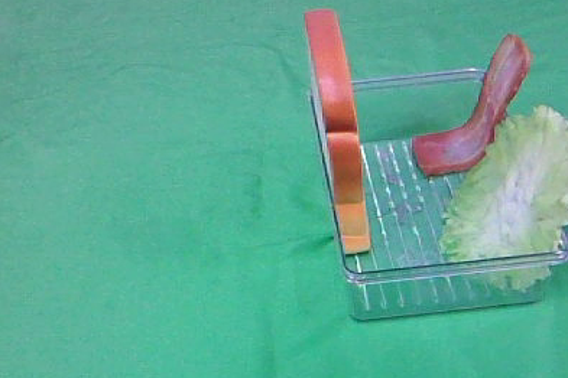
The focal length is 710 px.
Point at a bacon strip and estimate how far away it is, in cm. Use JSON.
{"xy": [454, 149], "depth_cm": 54.2}
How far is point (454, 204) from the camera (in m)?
0.499
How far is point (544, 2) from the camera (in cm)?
68.2
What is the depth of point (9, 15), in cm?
70.7
